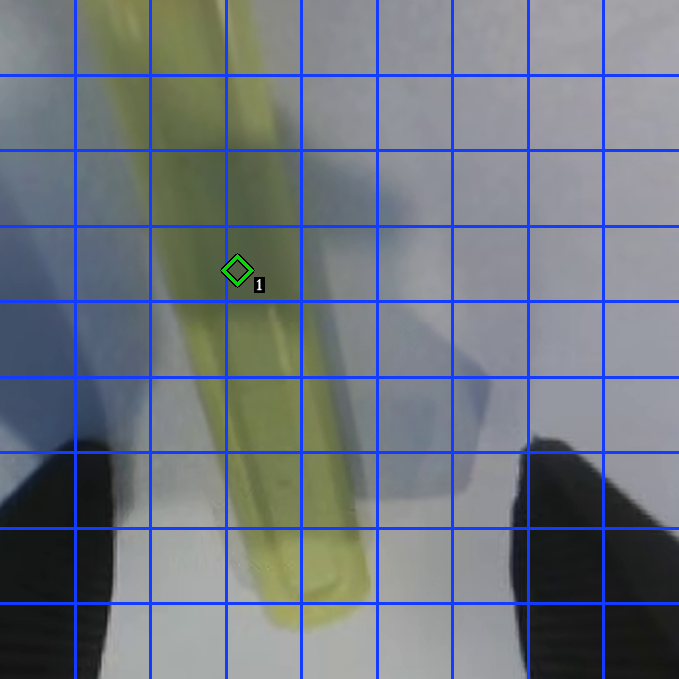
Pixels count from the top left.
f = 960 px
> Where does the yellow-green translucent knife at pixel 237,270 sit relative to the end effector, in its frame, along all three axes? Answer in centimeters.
0.8 to the left, 3.5 up, 0.6 back
